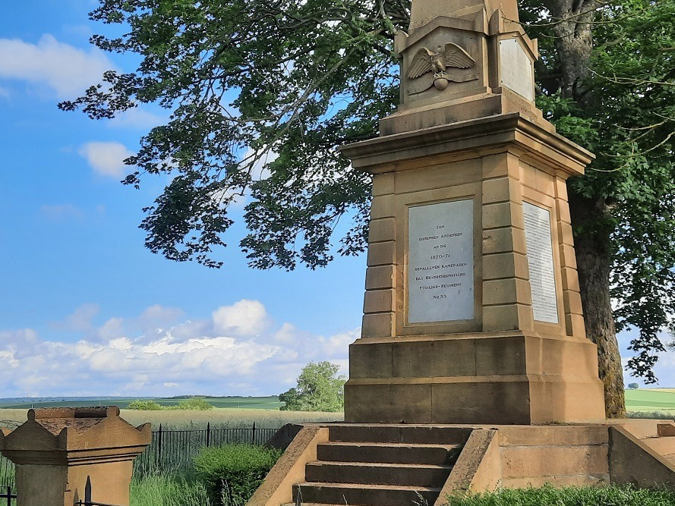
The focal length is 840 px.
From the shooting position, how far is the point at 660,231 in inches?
852

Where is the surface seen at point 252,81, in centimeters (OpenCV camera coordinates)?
(-233, -470, 2297)

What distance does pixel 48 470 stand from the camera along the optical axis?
6666 mm

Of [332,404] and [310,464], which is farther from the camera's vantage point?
[332,404]

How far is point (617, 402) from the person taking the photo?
66.9 ft

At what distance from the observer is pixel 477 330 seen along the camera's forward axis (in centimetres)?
1233

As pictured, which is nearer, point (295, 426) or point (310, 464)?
point (310, 464)

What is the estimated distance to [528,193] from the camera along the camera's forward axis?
13.1 m

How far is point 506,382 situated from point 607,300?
10602mm

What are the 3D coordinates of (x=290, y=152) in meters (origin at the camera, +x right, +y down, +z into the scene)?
(-1.24, -2.65, 22.18)

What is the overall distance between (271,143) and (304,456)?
1166 cm

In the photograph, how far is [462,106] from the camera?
13184 mm

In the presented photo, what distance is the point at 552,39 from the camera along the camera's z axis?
2286cm

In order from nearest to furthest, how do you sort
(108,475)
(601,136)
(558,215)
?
(108,475) → (558,215) → (601,136)

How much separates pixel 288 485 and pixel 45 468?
16.9 feet

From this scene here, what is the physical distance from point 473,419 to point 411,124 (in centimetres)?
486

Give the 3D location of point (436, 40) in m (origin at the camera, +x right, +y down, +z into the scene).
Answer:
(1.63, -3.51, 13.83)

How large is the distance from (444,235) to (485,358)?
210cm

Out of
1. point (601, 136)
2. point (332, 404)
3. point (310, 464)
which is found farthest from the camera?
point (332, 404)

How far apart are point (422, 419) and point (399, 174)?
395 centimetres

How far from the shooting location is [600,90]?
2023 cm

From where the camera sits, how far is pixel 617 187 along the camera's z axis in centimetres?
1879

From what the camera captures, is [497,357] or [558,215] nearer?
[497,357]
